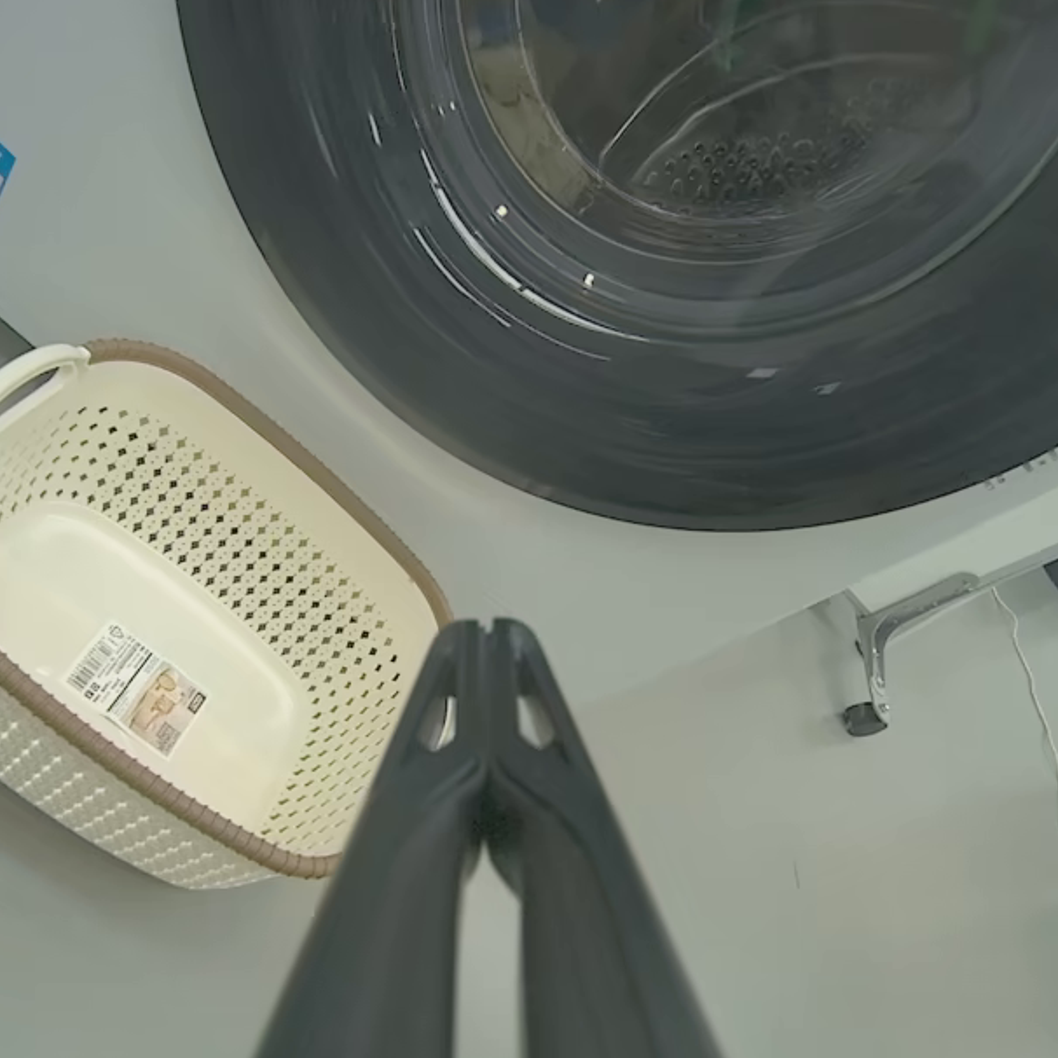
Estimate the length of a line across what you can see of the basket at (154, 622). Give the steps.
Real size ≈ 24.0 cm
Opposite edges: (27, 797), (289, 440)
Apparent size = √((289 - 27)² + (797 - 440)²) = 443 px
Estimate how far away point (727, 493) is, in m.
0.442
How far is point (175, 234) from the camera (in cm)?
48.2
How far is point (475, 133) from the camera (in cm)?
42.8
